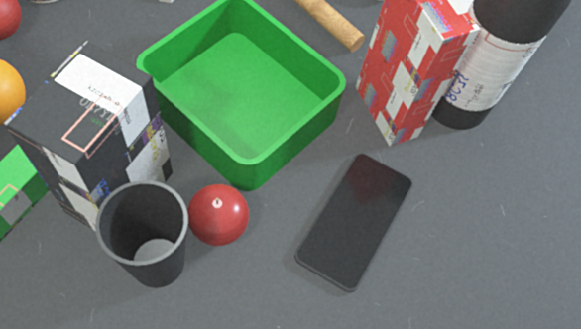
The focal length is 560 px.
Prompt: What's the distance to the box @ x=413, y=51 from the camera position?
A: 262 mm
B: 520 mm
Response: B

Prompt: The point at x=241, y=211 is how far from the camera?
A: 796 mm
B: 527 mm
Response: B

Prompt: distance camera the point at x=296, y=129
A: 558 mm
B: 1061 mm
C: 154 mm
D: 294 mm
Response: A

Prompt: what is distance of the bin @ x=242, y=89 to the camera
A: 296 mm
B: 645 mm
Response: B

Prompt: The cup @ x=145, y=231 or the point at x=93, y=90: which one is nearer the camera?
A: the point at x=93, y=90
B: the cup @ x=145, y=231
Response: A

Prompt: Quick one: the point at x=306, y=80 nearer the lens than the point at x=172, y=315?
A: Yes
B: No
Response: B

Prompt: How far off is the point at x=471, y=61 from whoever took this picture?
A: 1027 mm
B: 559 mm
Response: B

